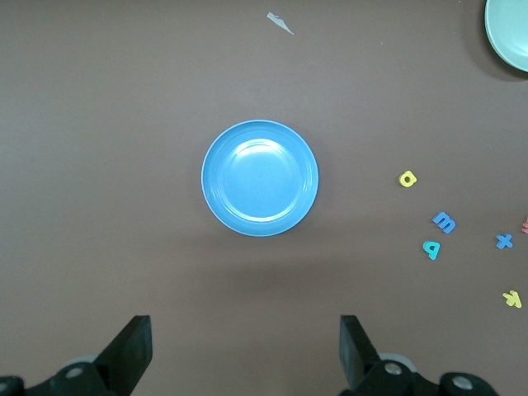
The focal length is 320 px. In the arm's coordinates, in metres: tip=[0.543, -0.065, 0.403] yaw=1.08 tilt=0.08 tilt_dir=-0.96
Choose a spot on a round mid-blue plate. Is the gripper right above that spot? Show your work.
Round mid-blue plate: pixel (259, 169)
Where the gripper would land: (269, 200)
Gap right in the picture ≈ -0.015 m
Gap up in the picture ≈ 0.054 m
Picture right, in the arm's axes = (cos(yaw), sin(yaw)) = (cos(1.08), sin(1.08)) = (0.471, 0.882)
Picture up, in the arm's axes = (-sin(yaw), cos(yaw)) = (-0.882, 0.471)
Move = gap right × picture right + gap up × picture up = -0.015 × (0.471, 0.882) + 0.054 × (-0.882, 0.471) = (-0.055, 0.012) m
Target = tip + move = (0.543, -0.065) + (-0.055, 0.012) = (0.488, -0.053) m
Distance to move = √((-0.055)² + 0.012²) = 0.056 m
Lined up (within 0.02 m)? 0.056 ≥ 0.02, so no
